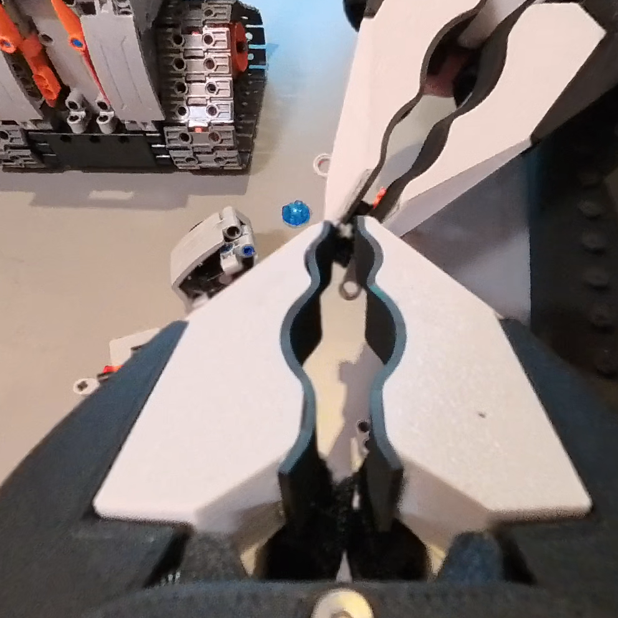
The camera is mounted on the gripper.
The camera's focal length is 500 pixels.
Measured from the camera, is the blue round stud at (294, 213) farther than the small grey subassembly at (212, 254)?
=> Yes
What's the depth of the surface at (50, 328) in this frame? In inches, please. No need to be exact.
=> Around 10 inches
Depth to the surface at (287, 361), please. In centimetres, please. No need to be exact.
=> Around 9 centimetres
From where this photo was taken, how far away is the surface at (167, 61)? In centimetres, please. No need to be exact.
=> Around 26 centimetres
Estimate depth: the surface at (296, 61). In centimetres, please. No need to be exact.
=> Around 36 centimetres
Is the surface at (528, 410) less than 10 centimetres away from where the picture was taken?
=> Yes
